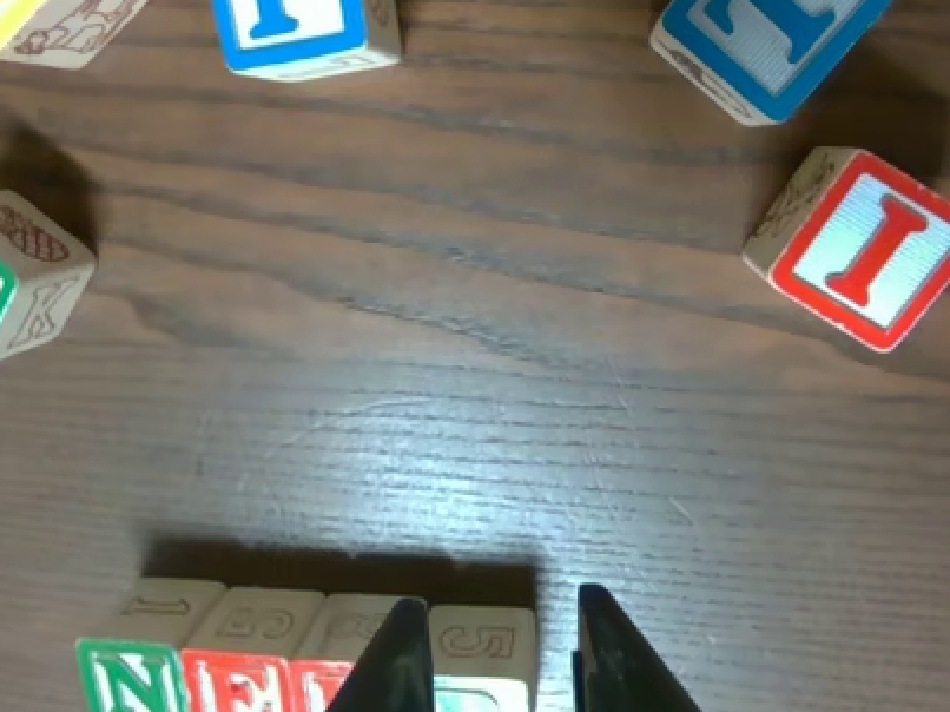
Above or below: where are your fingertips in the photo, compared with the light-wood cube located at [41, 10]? Below.
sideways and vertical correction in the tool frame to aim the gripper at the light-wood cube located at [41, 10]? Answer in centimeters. 9.0 centimeters left, then 7.5 centimeters up.
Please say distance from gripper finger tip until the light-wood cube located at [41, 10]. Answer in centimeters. 15.4 centimeters.
